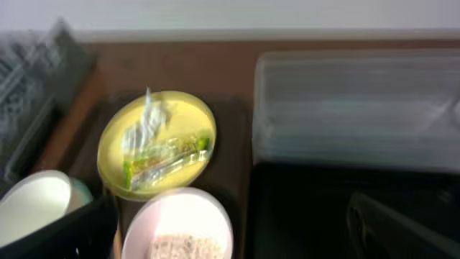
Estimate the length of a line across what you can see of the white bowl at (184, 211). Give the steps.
True size ≈ 12.0 cm
Edges: (131, 223), (230, 223)
Size in the image = 230 − 131 = 99 px
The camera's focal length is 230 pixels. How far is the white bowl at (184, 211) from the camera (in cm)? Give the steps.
Depth = focal length × true size / size in the image = 230 × 12.0 / 99 = 27.9 cm
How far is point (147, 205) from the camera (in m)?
0.285
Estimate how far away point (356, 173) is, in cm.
31.1
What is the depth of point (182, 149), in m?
0.362
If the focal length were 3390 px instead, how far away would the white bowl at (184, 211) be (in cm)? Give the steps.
Depth = focal length × true size / size in the image = 3390 × 12.0 / 99 = 410.9 cm
